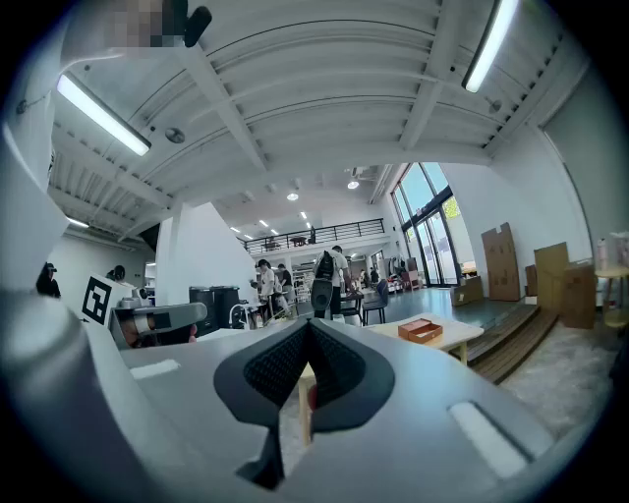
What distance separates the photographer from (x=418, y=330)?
0.904 m

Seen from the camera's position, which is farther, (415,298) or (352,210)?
(352,210)

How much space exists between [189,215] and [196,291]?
1252 mm

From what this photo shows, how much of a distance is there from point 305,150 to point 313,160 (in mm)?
174

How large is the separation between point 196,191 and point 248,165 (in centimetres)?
92.3

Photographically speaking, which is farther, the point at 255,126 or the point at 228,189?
the point at 228,189

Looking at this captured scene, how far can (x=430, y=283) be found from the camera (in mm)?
4462

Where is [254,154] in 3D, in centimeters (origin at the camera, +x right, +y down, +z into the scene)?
(-65.6, -103.3, 142.6)

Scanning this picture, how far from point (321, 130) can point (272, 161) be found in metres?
0.723

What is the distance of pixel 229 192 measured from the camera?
73.78 inches

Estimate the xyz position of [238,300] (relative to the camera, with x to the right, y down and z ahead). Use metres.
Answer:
(-1.742, 1.212, 3.139)

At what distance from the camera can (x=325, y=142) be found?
158.9 cm

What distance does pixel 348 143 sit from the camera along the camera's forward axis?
64.46 inches

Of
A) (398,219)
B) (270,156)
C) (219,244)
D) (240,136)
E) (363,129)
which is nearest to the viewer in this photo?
(240,136)

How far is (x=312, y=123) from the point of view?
1.307 meters

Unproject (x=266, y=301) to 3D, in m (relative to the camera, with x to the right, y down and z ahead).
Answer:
(-0.908, 1.037, 2.738)

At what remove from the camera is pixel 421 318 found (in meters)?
1.028

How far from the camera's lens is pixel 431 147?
58.79 inches

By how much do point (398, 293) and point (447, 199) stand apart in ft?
11.701

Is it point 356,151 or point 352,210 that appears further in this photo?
point 352,210

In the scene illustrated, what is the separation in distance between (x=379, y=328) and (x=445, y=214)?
4193mm

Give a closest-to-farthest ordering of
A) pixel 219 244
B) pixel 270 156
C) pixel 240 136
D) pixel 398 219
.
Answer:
pixel 240 136, pixel 270 156, pixel 219 244, pixel 398 219

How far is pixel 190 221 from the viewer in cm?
200.6
